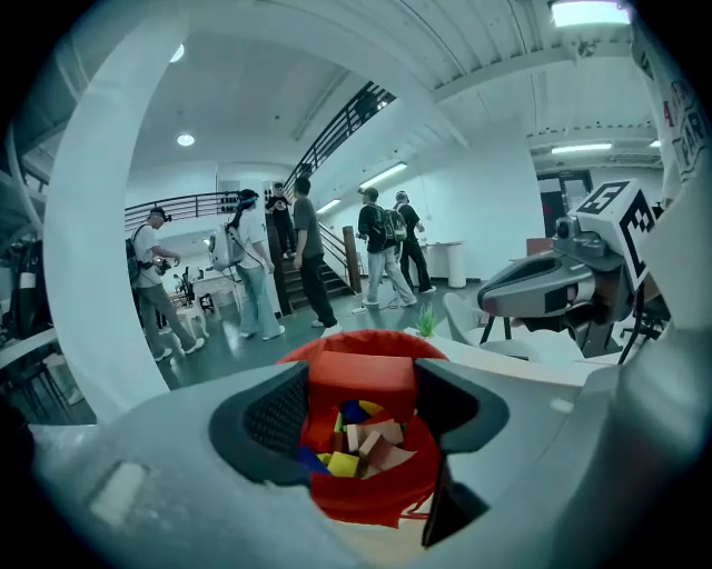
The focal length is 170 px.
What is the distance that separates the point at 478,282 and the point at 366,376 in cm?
324.3

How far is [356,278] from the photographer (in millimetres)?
3097

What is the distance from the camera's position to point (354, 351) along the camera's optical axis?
0.698 ft

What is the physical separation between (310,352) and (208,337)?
2651mm

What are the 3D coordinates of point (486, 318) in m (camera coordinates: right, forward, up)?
(0.774, 0.862, -0.228)

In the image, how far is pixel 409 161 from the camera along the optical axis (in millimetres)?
2922

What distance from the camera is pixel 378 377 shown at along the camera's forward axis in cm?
8.4

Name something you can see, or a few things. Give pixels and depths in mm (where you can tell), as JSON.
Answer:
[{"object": "red bowl", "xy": [356, 506]}, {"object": "red block", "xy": [358, 377], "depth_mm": 84}]

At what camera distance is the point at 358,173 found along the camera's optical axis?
11.116 ft

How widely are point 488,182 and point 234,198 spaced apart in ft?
24.695

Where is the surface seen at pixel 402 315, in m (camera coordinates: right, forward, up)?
(0.516, 1.932, -0.407)

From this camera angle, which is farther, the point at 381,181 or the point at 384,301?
the point at 381,181

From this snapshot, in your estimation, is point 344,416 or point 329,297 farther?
point 329,297

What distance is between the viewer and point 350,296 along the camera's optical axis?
2.972 metres

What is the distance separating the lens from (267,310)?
1671mm

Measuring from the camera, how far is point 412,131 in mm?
1885

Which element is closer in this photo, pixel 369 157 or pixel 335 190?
pixel 369 157

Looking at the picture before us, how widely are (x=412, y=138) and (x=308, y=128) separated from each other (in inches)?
176.36
